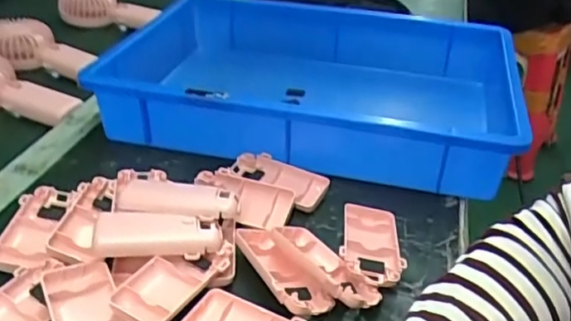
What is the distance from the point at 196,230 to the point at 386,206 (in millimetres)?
187

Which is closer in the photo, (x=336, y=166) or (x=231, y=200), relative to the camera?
(x=231, y=200)

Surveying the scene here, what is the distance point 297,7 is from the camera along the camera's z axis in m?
0.77

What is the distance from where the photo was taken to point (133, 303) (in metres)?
0.39

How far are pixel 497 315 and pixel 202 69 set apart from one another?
1.807ft

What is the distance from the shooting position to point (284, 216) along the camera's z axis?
20.12 inches

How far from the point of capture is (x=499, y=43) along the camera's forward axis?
2.361ft

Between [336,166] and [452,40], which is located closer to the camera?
[336,166]

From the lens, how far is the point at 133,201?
0.45 metres

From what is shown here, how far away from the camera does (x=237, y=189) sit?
1.698ft

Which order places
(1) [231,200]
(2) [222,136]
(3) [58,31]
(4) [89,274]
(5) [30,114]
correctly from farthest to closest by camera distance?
(3) [58,31] → (5) [30,114] → (2) [222,136] → (1) [231,200] → (4) [89,274]

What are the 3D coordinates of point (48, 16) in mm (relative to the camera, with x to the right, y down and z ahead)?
(-362, -221, 867)

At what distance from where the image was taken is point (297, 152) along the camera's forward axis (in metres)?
0.55

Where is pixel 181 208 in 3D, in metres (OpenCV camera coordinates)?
(-0.083, 0.038, 0.444)

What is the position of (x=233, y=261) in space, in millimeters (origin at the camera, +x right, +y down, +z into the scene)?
(-40, 78, 427)

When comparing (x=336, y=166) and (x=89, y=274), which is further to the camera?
(x=336, y=166)

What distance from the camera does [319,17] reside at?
0.77 m

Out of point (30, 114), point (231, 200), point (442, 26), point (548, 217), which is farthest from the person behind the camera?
point (442, 26)

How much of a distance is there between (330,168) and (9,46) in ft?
1.56

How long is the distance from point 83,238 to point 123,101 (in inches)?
6.17

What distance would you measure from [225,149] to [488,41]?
0.39m

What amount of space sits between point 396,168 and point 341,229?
0.09 metres

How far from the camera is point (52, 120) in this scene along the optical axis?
2.096ft
